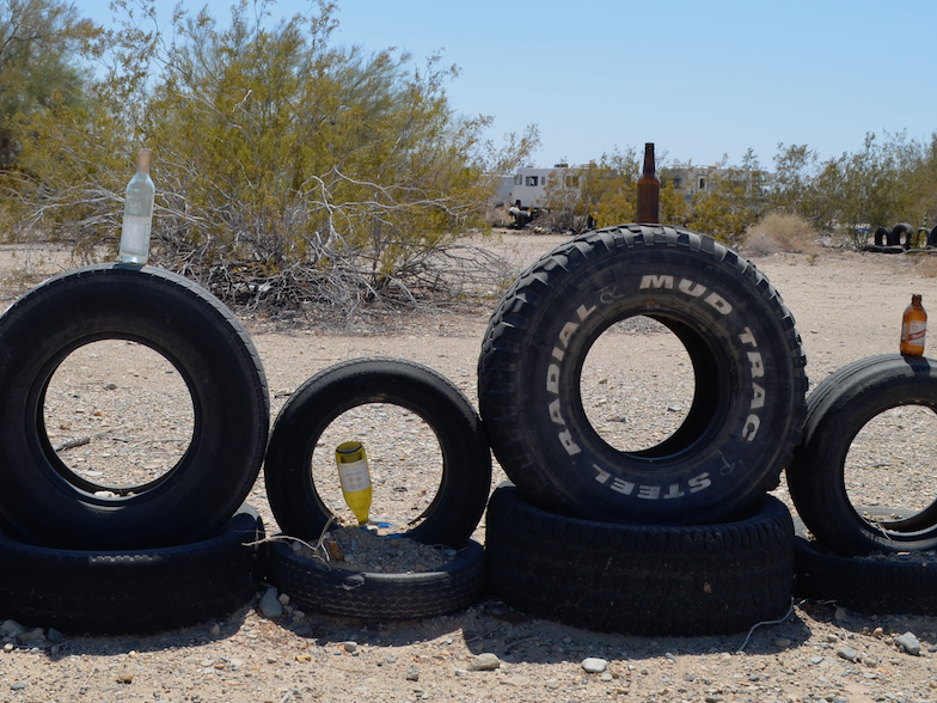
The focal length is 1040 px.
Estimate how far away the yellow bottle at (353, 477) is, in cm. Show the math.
Endpoints: (348, 441), (362, 525)
Actual size ≈ 33.8 cm
Apparent size = √((362 − 348)² + (525 − 441)²) = 85 px
Distance = focal length × actual size / apparent size = 1040 × 33.8 / 85 = 413.6 cm
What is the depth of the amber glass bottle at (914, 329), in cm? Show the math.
Endpoints: (917, 293), (911, 356)
Actual size ≈ 25.0 cm
Apparent size = √((917 − 911)² + (356 − 293)²) = 63 px
Distance = focal length × actual size / apparent size = 1040 × 25.0 / 63 = 412.7 cm
